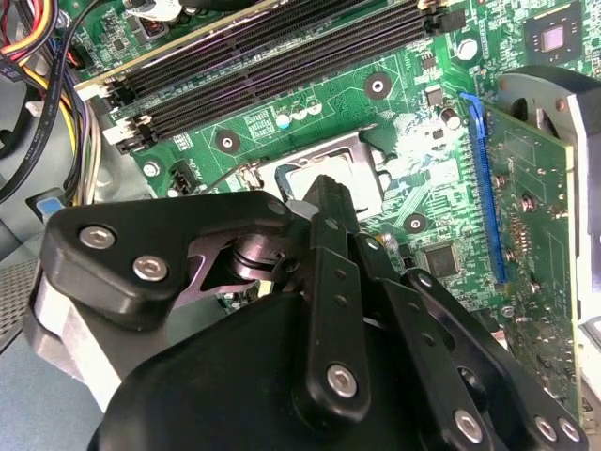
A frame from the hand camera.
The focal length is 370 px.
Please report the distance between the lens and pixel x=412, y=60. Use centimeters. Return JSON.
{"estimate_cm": 16.1}
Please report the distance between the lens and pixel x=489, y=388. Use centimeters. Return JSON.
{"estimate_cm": 9.3}
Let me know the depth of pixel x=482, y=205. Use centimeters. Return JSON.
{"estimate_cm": 19.2}
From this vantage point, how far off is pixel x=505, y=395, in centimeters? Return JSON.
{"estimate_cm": 8.8}
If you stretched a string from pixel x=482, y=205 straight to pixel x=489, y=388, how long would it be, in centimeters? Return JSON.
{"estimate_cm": 12.1}
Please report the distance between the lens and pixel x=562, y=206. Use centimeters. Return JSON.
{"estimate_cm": 11.6}
